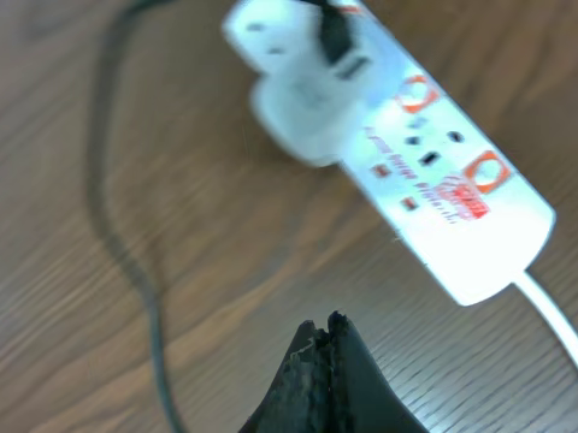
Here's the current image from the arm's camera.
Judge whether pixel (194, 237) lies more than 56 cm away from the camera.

nope

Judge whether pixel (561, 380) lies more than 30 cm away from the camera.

nope

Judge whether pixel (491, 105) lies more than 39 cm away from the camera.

nope

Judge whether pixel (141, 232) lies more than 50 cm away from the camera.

nope

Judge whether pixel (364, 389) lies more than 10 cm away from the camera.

nope

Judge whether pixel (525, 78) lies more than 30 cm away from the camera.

nope

